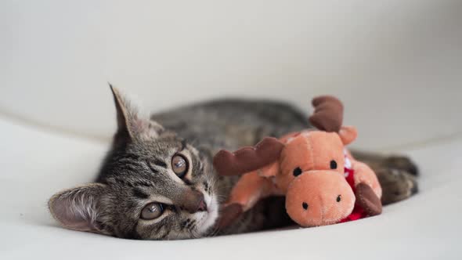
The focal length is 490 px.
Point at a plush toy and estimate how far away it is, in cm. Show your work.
Position in the image: (304, 173)
Edge pixels: (221, 175), (372, 171)
Span in pixels = √((372 - 221)² + (175 - 171)²) = 151 px
True span ≈ 8.9 cm
Depth = focal length × true span / span in pixels = 490 × 8.9 / 151 = 28.9 cm
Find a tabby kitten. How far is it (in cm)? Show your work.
Position in the image: (186, 178)
Edge pixels: (52, 196), (406, 159)
Span in pixels = √((406 - 52)² + (196 - 159)²) = 356 px
True span ≈ 23.8 cm
Depth = focal length × true span / span in pixels = 490 × 23.8 / 356 = 32.8 cm
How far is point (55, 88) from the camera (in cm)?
41.8
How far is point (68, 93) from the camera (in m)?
0.425
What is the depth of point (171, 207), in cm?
31.2
